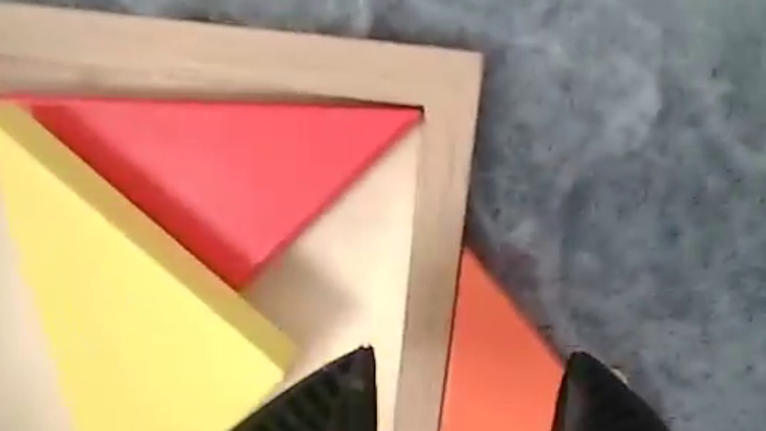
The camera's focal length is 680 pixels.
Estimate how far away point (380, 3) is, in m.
0.130
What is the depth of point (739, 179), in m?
0.137
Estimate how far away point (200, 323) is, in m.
0.134
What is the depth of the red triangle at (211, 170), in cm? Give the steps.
Actual size ≈ 3.2 cm
Edges: (208, 267), (214, 102)
Apparent size = sqrt((214 - 208)^2 + (267 - 102)^2) = 165 px
Depth = focal length * actual size / apparent size = 680 * 3.2 / 165 = 13.2 cm
